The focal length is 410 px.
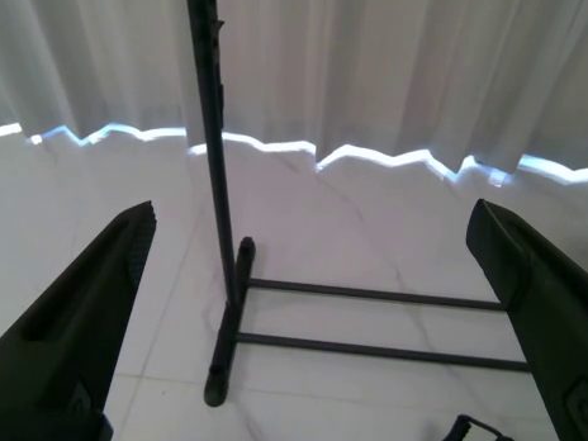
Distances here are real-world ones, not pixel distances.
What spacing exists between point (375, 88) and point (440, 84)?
183mm

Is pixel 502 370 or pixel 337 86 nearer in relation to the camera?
pixel 502 370

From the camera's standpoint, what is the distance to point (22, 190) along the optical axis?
1145mm

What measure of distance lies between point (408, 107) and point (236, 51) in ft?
1.742

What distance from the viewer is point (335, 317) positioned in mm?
908

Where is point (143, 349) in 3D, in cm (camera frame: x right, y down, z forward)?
(-30.9, 26.5, 82.6)

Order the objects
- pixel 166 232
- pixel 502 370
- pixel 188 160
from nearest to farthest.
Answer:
pixel 502 370, pixel 166 232, pixel 188 160

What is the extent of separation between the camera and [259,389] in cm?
78.0

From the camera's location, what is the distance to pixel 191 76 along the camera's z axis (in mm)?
1172

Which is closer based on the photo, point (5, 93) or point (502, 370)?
point (502, 370)

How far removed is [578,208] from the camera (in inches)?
48.26

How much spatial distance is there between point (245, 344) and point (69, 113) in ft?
3.173

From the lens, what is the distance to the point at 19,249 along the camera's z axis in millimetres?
991

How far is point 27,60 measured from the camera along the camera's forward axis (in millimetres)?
1191

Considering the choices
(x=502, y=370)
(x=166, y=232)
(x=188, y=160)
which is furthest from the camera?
(x=188, y=160)

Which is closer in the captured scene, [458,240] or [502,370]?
[502,370]

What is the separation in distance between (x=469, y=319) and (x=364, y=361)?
27.0 cm

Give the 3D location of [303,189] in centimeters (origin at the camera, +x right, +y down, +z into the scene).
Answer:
(2.8, -9.1, 122.4)

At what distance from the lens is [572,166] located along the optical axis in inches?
51.47

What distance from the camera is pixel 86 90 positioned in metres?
1.268

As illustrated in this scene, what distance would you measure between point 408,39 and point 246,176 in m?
0.590

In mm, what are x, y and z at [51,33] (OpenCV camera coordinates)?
(-688, -531, 1132)

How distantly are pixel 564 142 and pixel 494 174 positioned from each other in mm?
213
